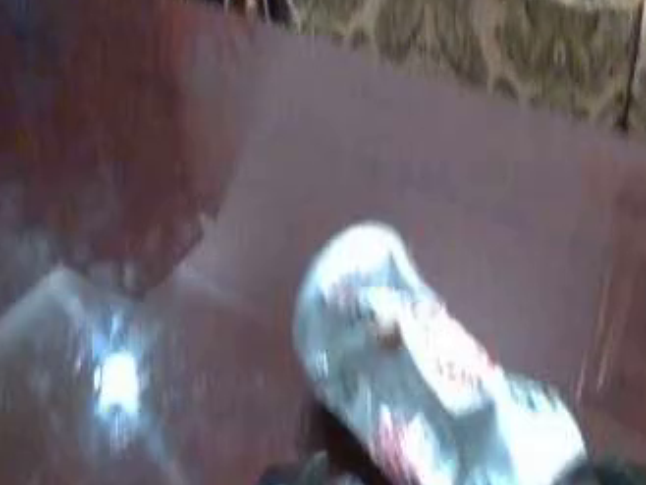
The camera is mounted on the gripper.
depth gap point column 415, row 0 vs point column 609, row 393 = 59.8 centimetres
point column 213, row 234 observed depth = 37.9 centimetres
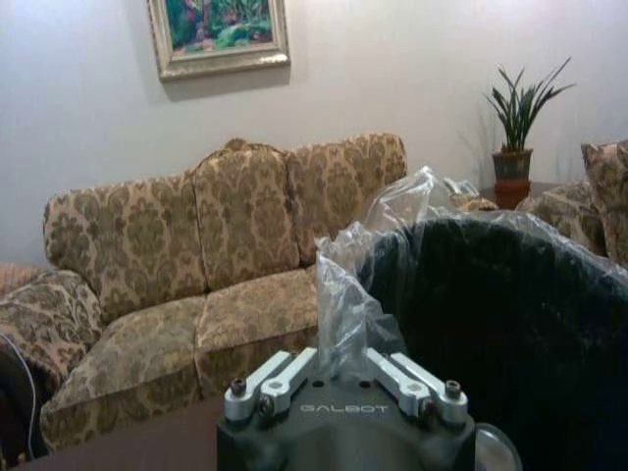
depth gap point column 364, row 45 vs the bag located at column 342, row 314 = 195.5 centimetres
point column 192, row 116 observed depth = 197.7 centimetres
